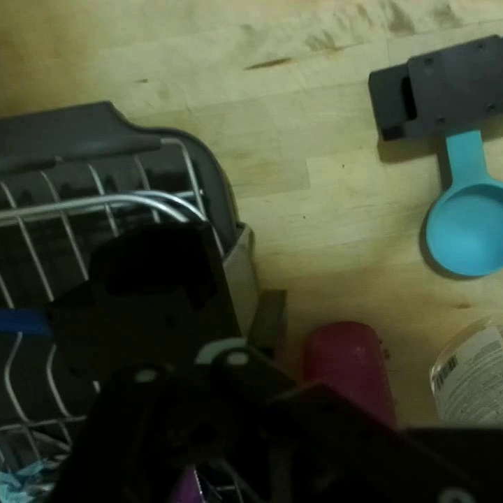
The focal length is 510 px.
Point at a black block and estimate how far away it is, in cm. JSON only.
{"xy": [155, 300], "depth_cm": 23.5}
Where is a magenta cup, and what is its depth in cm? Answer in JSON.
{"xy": [346, 366], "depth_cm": 37.3}
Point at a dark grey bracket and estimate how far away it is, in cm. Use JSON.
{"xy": [462, 86], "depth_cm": 31.3}
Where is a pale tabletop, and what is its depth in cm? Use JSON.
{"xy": [323, 188], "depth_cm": 38.3}
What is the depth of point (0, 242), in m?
0.354
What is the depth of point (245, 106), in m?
0.361
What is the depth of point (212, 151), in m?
0.374
